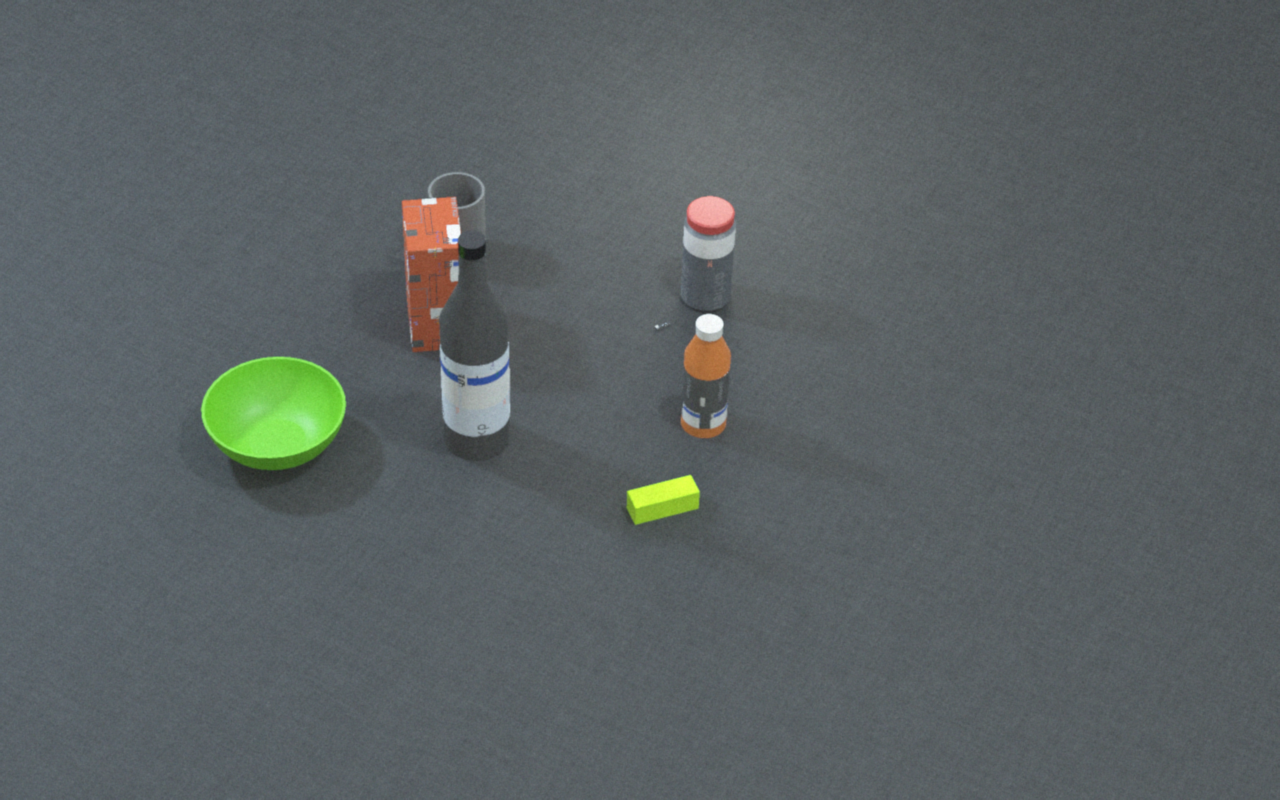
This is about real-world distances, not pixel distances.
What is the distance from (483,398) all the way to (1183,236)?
37.83 inches

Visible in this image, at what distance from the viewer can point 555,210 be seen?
126.30 inches

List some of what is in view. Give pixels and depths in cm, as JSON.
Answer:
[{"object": "block", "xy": [663, 499], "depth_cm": 282.0}, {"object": "jar", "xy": [708, 254], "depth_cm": 301.0}]

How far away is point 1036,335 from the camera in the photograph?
3.067 metres

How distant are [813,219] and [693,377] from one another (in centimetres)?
42.7

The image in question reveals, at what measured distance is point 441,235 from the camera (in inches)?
115.19

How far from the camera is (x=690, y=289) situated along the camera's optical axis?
3.060 meters

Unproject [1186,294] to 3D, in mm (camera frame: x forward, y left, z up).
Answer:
(3126, -672, 130)

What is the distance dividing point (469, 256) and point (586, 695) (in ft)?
1.578

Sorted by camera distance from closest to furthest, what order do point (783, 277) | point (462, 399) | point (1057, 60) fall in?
point (462, 399), point (783, 277), point (1057, 60)

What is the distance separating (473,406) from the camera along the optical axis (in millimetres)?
2832

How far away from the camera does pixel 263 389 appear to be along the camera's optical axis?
293.2 centimetres

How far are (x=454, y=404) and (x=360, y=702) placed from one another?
37.6 cm

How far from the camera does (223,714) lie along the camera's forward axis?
2626 millimetres

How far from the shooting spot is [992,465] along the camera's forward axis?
291.0 centimetres

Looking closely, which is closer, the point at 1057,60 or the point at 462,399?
the point at 462,399

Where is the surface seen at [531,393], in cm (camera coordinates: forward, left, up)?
(297.3, 12.7, 0.8)

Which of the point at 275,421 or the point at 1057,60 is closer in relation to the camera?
the point at 275,421
